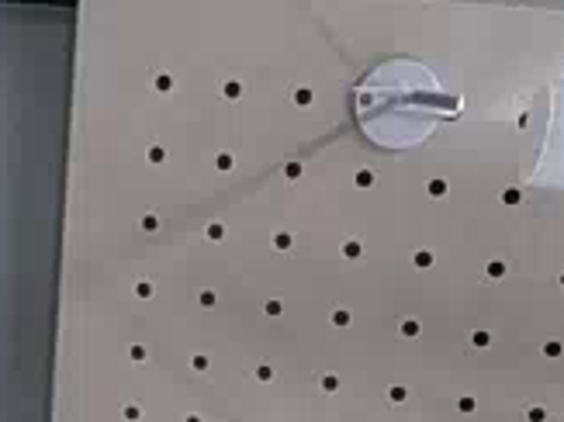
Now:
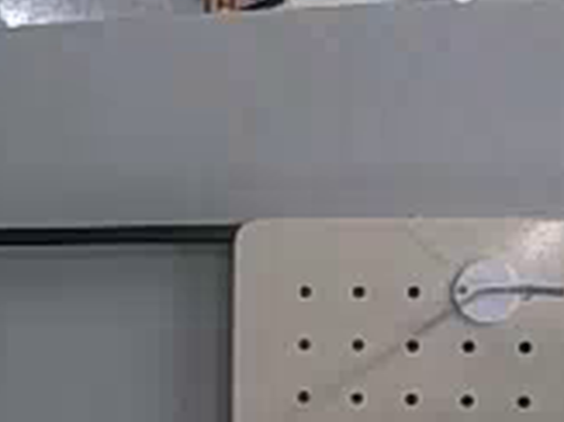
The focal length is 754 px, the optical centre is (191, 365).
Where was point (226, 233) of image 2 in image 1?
out of view
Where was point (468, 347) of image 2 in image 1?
[364, 180]
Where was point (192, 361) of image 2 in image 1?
[31, 165]
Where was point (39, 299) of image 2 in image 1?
out of view
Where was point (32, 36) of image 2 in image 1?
out of view
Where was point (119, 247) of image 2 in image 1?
out of view
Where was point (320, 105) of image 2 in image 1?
out of view
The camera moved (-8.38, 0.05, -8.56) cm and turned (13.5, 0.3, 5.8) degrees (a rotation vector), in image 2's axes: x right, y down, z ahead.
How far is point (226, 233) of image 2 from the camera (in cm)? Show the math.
In image 1: out of view, so can't triangulate
Depth by eye ≈ 42.8 cm
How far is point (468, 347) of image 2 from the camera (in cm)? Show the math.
In image 1: (364, 180)
Lens distortion: small
Corrected for the turn = (364, 180) rotated by (-13.5, -0.3, -5.8) degrees = (344, 345)
Disparity in x = 344 - 468 = -124 px
Pixels from centre = 344 - 191 = 153 px
Depth = (focal length × move right - pixels from centre × move ahead) / disparity = (754 × (-8.38) - 153 × (-8.56)) / (-124) = (-6318.52 - (-1309.68)) / (-124) = -5008.84 / (-124) = 40.4 cm
